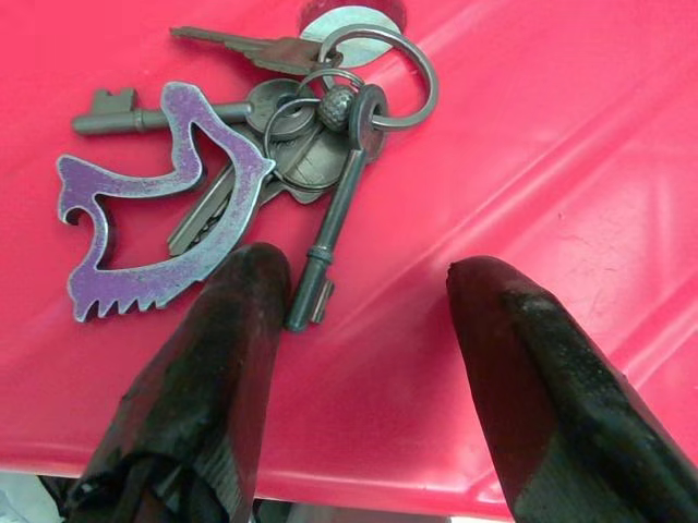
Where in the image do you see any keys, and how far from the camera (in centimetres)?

x=276, y=145, 11.4 cm

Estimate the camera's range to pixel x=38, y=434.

Looks like 10.3 cm.

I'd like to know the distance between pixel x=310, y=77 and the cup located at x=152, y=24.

I can't see the cup here.

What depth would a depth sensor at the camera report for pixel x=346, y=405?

About 10.3 cm from the camera.

